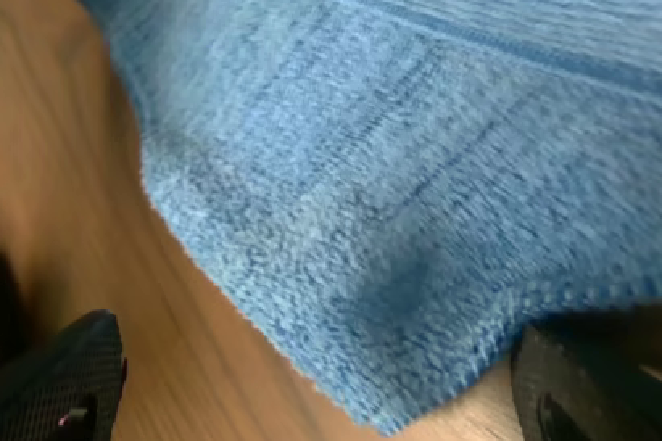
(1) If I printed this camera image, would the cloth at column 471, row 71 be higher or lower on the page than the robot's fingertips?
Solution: higher
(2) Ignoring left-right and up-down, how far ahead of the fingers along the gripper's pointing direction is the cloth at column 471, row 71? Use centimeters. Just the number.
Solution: 2.9
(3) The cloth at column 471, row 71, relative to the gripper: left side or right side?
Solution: right
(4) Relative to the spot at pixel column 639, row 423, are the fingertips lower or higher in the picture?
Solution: higher
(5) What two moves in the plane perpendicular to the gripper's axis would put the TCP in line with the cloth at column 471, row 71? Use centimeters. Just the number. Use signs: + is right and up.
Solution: [3.1, 4.4]
